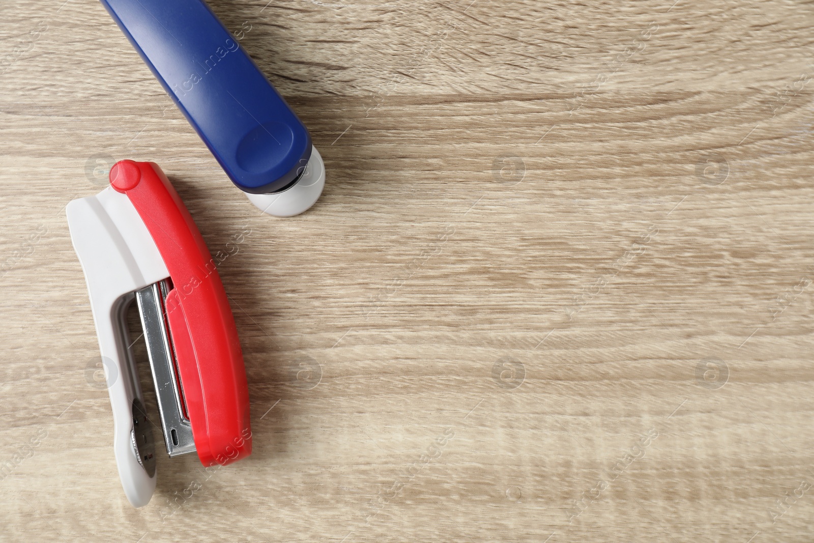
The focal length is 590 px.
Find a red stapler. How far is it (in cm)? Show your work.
Location: (172, 321)
Endpoints: (123, 160), (203, 463)
Size in the image = √((203 − 123)² + (463 − 160)²) = 313 px
Physical size ≈ 11.3 cm
Distance = focal length × physical size / size in the image = 590 × 11.3 / 313 = 21.3 cm
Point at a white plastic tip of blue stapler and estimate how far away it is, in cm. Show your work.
Location: (295, 191)
Endpoints: (264, 212), (324, 170)
Size in the image = √((324 − 264)² + (212 − 170)²) = 73 px
Physical size ≈ 2.7 cm
Distance = focal length × physical size / size in the image = 590 × 2.7 / 73 = 21.8 cm
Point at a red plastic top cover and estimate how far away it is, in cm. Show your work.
Location: (195, 317)
Endpoints: (149, 163), (237, 458)
Size in the image = √((237 − 149)² + (458 − 163)²) = 308 px
Physical size ≈ 11.0 cm
Distance = focal length × physical size / size in the image = 590 × 11.0 / 308 = 21.1 cm
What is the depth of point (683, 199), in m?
0.228
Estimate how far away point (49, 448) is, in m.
0.227
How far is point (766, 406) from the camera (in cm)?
22.5
